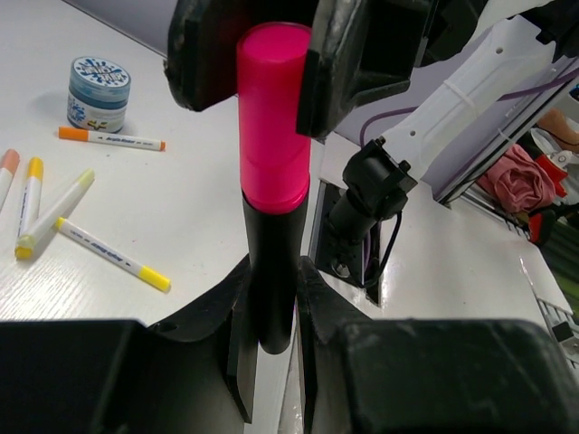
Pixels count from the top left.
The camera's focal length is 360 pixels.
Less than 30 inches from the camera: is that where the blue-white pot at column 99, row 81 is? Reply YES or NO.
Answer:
YES
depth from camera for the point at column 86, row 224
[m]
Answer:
Estimated at 0.355 meters.
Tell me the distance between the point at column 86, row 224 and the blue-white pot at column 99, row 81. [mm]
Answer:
~171 millimeters
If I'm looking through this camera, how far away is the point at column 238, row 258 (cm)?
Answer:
It's roughly 42.0 centimeters from the lens.
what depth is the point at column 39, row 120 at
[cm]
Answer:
Roughly 41.5 centimeters from the viewpoint.
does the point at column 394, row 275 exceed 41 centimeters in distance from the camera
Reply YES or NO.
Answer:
YES
